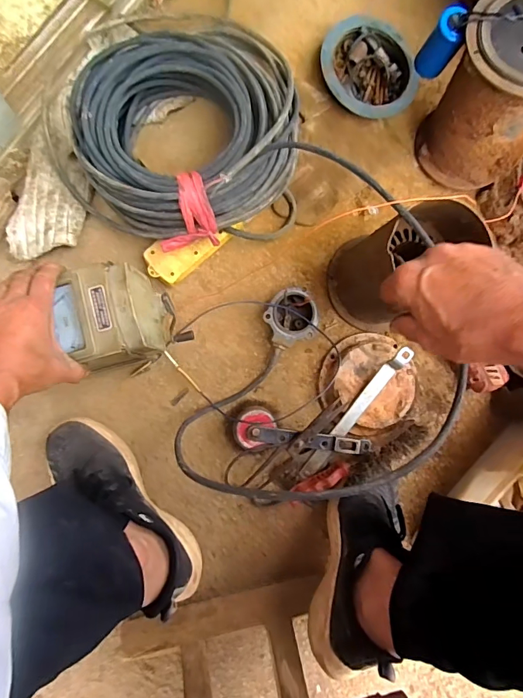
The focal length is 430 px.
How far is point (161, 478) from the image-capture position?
2.014 ft

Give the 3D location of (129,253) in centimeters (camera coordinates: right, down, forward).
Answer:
(-19.1, -13.8, 61.8)

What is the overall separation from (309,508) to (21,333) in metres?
0.460

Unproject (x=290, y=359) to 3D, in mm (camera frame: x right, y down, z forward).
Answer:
(44, 16, 644)

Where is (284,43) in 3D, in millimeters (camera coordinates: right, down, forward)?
(34, -467, 651)

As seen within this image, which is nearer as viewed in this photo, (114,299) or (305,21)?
(114,299)

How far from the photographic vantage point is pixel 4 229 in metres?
0.618

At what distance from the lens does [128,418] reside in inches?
23.86

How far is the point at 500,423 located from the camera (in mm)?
674

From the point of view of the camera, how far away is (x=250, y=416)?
0.594 metres

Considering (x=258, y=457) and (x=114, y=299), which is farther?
(x=258, y=457)

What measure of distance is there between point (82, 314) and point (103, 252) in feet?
0.600

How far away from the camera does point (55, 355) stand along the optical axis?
421 mm

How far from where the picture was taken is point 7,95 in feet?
2.050

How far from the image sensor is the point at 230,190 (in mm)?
542

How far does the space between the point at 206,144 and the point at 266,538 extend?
1.952ft

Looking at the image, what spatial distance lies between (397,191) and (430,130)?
0.099 metres

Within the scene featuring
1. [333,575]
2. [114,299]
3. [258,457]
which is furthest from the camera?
[258,457]

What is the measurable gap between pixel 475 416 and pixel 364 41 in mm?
598

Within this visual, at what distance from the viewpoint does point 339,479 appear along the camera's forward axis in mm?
600

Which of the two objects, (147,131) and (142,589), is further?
(147,131)

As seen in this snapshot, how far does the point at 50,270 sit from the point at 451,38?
542 mm

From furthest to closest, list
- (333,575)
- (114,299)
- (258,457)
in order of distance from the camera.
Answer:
(258,457) → (333,575) → (114,299)
